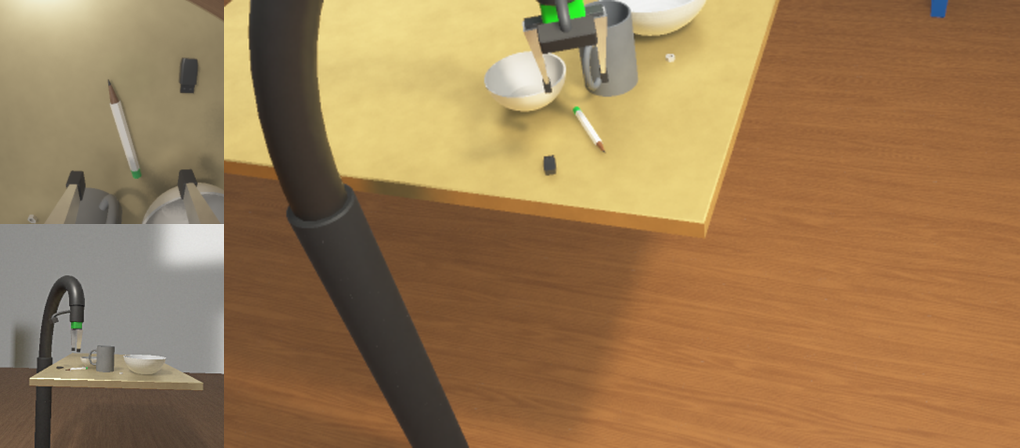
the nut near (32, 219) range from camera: 29.2 centimeters
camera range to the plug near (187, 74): 19.3 centimeters
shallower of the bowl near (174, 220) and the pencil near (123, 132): The pencil
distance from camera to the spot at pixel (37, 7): 19.2 centimeters
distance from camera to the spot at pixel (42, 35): 20.1 centimeters
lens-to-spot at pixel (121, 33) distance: 19.5 centimeters
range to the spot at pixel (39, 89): 22.3 centimeters
